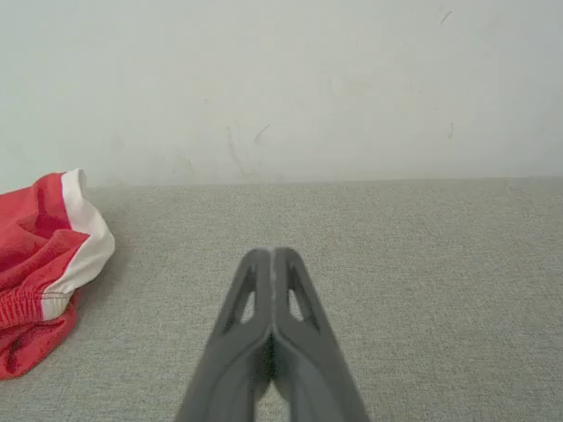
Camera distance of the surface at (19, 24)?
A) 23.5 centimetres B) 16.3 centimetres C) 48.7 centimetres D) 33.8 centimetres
C)
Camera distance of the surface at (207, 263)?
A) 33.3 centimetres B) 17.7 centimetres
A)
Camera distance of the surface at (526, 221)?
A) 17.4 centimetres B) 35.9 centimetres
B)
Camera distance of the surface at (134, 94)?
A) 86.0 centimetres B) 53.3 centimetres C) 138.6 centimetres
B)
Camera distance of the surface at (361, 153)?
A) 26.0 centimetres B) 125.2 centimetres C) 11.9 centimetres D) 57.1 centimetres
D)
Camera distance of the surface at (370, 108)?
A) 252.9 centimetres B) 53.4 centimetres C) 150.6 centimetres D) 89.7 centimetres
B)
